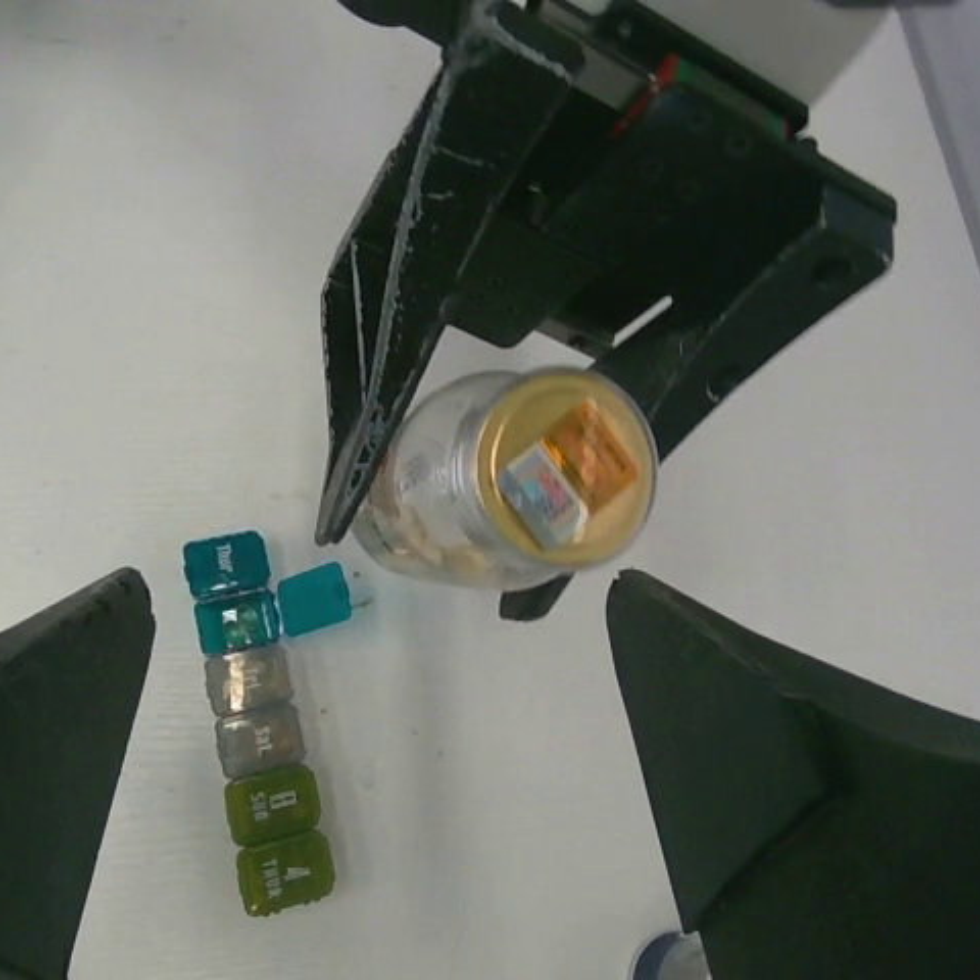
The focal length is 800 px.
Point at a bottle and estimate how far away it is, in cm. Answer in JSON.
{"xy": [515, 480], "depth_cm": 14.8}
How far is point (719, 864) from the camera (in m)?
0.10
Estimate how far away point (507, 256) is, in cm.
20.5
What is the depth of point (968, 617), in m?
0.48
